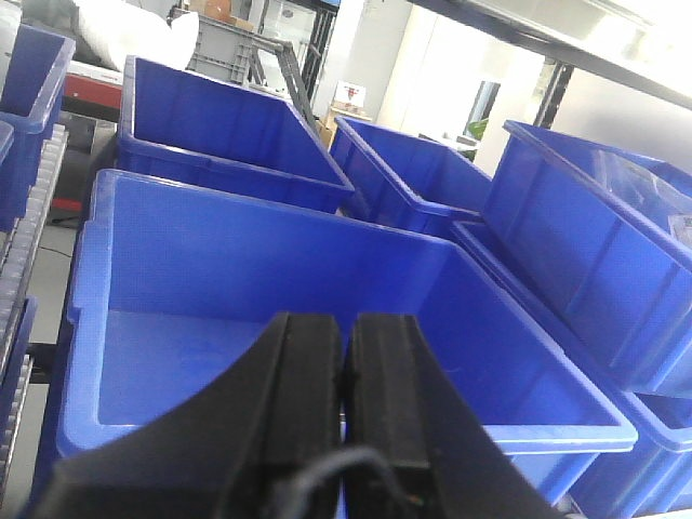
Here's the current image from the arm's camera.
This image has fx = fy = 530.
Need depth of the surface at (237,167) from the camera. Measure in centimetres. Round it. 77 centimetres
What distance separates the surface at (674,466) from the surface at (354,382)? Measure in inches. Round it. 25 inches
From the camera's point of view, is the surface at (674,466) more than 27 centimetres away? yes
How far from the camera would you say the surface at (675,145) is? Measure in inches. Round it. 42 inches
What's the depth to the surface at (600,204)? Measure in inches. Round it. 26 inches
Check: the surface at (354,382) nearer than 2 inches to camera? no
